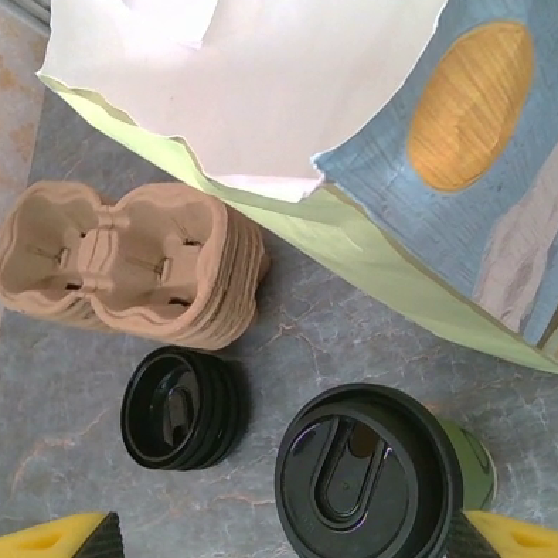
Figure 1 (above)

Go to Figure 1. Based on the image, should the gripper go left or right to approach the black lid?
Right.
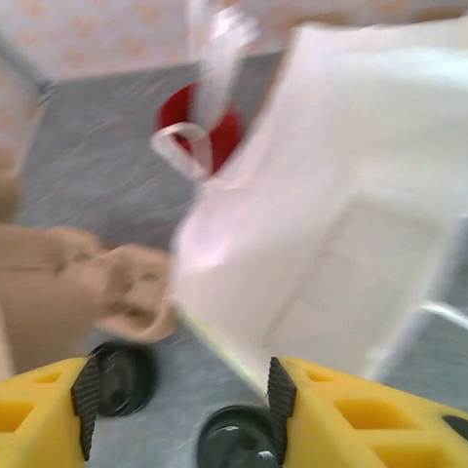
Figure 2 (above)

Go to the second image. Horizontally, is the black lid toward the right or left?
Left.
